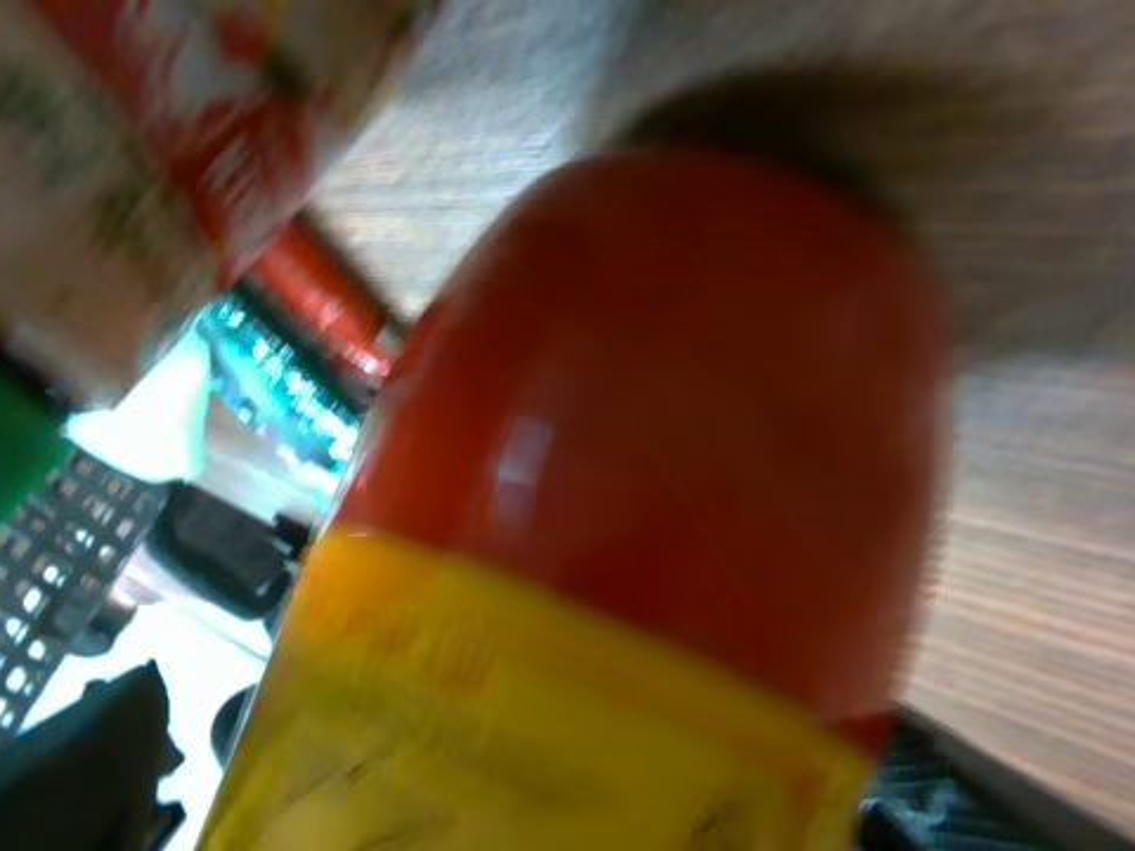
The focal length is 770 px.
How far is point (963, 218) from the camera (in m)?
0.074
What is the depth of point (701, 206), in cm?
7.2
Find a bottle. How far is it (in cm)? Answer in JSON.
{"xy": [589, 653], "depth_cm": 6.4}
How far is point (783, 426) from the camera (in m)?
0.067
